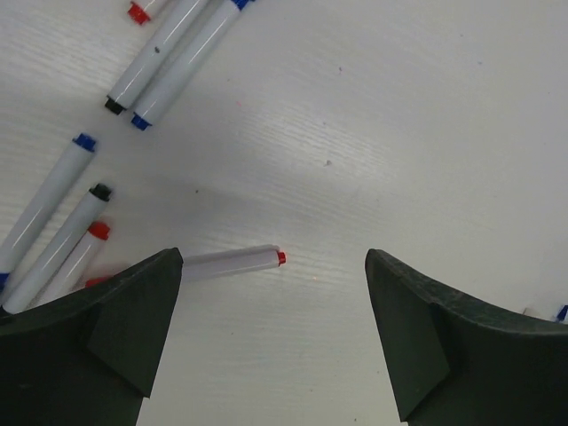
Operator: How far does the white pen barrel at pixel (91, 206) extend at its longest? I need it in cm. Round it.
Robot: It comes to about 7 centimeters.
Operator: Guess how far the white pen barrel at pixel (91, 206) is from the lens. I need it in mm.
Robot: That's 159 millimeters.
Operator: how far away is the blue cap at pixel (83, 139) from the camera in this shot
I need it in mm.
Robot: Roughly 151 millimeters.
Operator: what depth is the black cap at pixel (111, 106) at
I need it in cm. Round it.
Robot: The camera is 15 centimeters from the black cap at pixel (111, 106).
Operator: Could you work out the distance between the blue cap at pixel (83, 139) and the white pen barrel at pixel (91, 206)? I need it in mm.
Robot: Approximately 30 millimeters.
